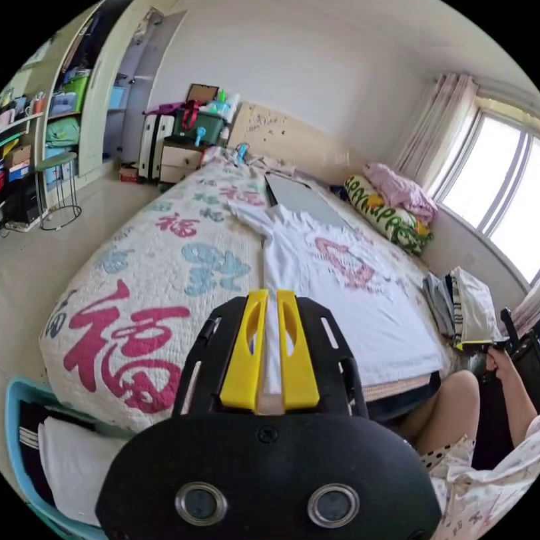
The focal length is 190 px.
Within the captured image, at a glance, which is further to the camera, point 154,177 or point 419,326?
point 154,177

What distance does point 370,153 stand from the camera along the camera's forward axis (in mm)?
2365

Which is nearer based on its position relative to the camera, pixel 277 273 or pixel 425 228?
pixel 277 273

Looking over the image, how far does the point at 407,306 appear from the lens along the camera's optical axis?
67.3 centimetres

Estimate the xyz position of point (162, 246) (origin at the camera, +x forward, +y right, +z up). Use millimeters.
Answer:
(456, -288, 69)

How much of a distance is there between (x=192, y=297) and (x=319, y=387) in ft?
1.181

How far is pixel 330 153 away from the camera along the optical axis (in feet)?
7.766

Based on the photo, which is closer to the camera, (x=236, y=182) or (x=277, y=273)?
(x=277, y=273)

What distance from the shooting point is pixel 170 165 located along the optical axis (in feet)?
5.819

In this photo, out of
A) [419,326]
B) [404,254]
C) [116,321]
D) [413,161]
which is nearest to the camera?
[116,321]

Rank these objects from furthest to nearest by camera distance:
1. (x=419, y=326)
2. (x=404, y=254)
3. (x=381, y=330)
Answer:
(x=404, y=254)
(x=419, y=326)
(x=381, y=330)

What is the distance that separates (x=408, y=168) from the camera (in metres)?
1.964

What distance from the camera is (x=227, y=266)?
50.0 centimetres

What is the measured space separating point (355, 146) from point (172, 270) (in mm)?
3062

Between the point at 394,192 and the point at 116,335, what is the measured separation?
88.00 inches

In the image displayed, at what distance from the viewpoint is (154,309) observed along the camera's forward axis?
30.5 cm

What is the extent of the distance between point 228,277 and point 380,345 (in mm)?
459

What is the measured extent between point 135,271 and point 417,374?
81.6 centimetres

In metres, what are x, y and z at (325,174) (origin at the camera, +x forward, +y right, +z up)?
(2.538, 0.811, 1.433)

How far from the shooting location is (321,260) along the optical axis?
0.669 meters

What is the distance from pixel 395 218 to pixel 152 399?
2076 millimetres

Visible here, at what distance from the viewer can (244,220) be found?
0.708 m

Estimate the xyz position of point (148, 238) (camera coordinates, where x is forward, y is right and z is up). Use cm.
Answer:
(45.7, -33.9, 9.5)
